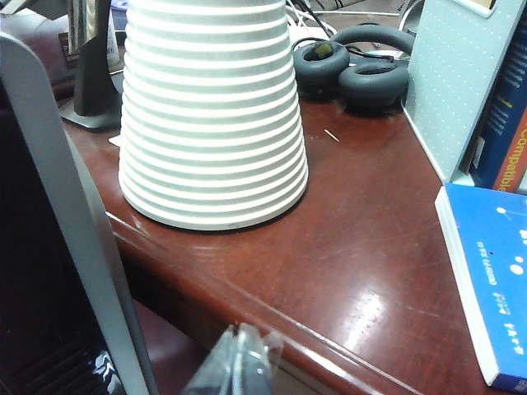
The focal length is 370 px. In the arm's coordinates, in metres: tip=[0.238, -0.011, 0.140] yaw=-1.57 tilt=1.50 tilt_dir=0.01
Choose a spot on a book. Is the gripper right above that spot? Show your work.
Book: pixel (494, 281)
Spot straight below the gripper: below the picture
Error right in the picture ≈ 0.147 m
Error up in the picture ≈ 0.117 m
Picture right, in the arm's axes = (cos(yaw), sin(yaw)) = (cos(-1.57), sin(-1.57)) = (0.001, -1.000)
Picture up, in the arm's axes = (-sin(yaw), cos(yaw)) = (1.000, 0.001)
Move = error right × picture right + error up × picture up = 0.147 × (0.001, -1.000) + 0.117 × (1.000, 0.001) = (0.117, -0.147) m
Goal = tip + move = (0.238, -0.011) + (0.117, -0.147) = (0.355, -0.158) m
Distance to move = √(0.117² + (-0.147)²) = 0.188 m
Lined up (within 0.02 m)? 0.188 ≥ 0.02, so no
